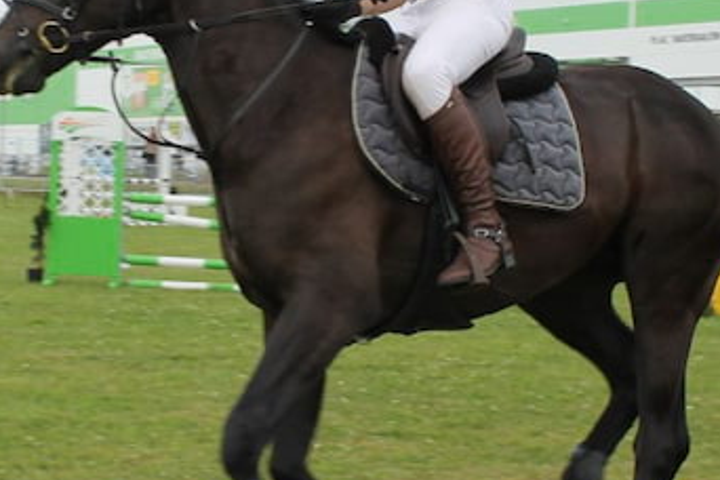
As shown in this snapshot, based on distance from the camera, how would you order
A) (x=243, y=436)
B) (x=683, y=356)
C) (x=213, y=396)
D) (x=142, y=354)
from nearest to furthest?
(x=243, y=436) < (x=683, y=356) < (x=213, y=396) < (x=142, y=354)

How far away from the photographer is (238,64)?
5.61m

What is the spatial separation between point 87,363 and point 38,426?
2625mm

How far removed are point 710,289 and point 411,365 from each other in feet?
19.7

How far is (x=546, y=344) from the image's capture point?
14.1 meters

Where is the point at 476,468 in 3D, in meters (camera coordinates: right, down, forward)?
(0.61, 1.22, 8.25)

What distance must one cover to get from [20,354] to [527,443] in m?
4.42

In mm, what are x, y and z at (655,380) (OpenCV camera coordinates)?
(1127, 538, 6060)

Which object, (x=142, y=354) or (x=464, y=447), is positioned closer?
(x=464, y=447)

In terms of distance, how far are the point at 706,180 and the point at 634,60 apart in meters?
52.9

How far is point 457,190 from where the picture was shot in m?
5.69

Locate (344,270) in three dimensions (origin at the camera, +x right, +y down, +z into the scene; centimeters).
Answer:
(-6, 11, 531)

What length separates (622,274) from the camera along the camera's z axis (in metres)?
6.59

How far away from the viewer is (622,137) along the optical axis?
6279mm

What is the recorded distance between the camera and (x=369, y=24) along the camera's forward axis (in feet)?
19.1

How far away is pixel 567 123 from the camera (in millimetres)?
6110

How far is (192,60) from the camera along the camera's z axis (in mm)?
5619

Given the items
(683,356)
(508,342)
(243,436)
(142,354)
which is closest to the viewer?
(243,436)

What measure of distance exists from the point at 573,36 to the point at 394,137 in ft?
189

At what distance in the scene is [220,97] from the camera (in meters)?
5.58

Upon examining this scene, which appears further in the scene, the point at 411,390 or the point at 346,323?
the point at 411,390

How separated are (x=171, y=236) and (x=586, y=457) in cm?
2485

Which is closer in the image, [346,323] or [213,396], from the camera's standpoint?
[346,323]
